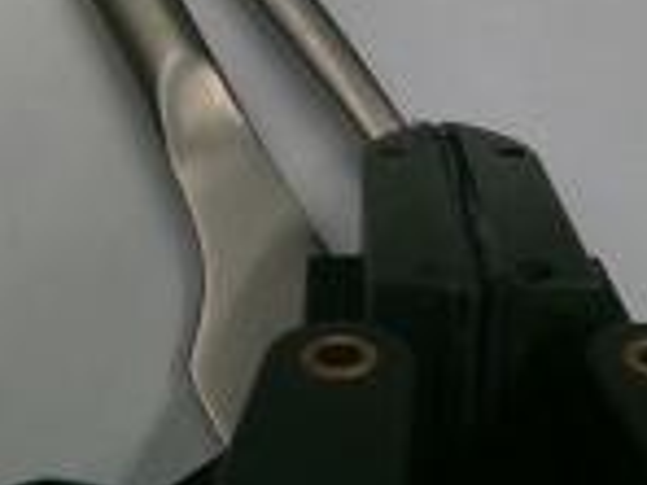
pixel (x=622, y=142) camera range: 13 centimetres
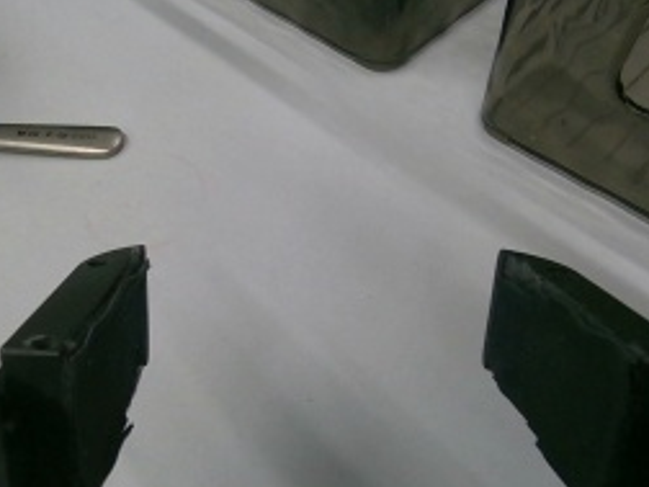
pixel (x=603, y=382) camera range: 7 centimetres
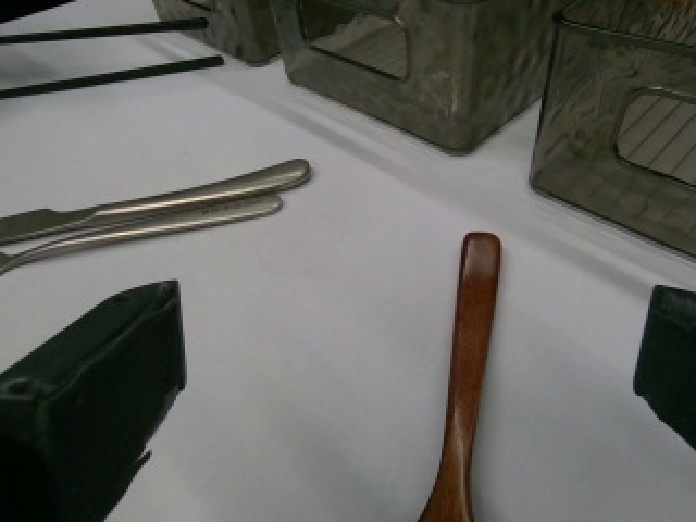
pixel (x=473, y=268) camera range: 18 centimetres
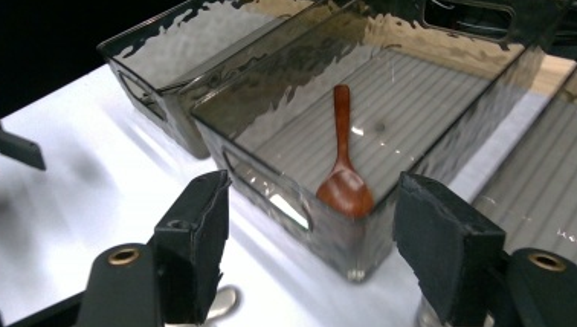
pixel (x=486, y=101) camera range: 21 centimetres
